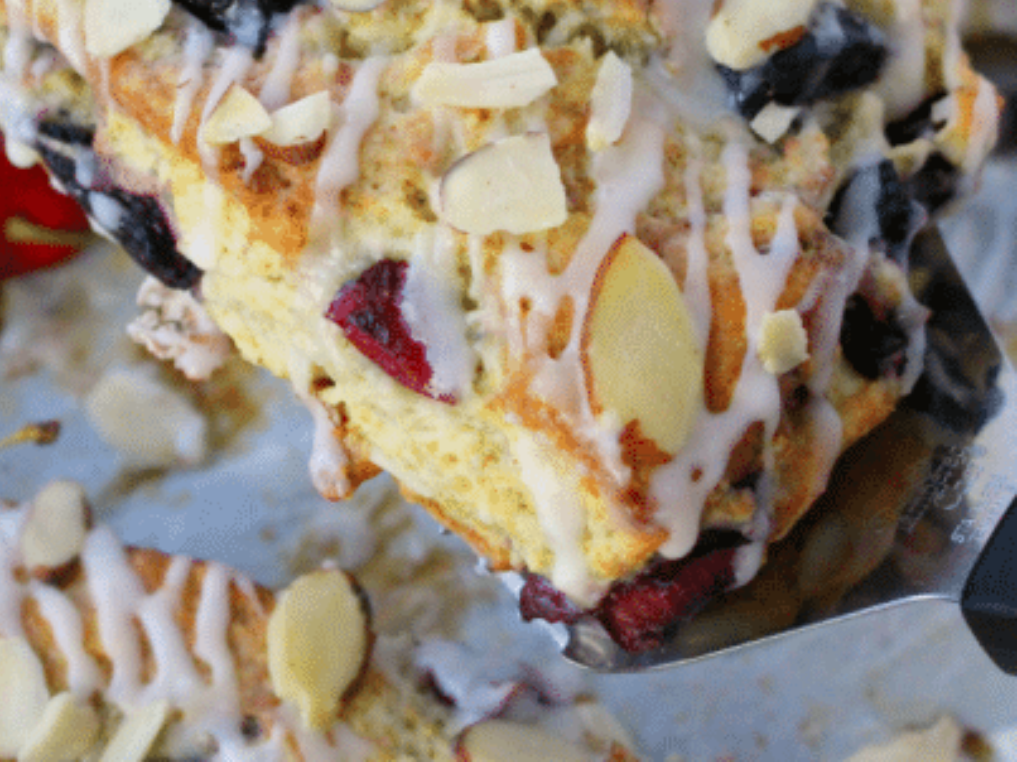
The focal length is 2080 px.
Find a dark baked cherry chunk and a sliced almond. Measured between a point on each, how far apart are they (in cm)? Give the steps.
Dark baked cherry chunk: pixel (813, 64), depth ~ 21.0 cm
Sliced almond: pixel (642, 346), depth ~ 19.2 cm
Difference across the image ~ 3.3 cm
Depth difference = 21.0 - 19.2 = 1.8 cm
Total distance = sqrt(difference across the image**2 + depth difference**2) = sqrt(3.3**2 + 1.8**2) = 3.8 cm
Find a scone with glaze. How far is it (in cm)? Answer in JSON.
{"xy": [500, 170], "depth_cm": 19.5}
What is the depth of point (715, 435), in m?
0.196
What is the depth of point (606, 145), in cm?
19.9
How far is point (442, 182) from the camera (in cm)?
19.6
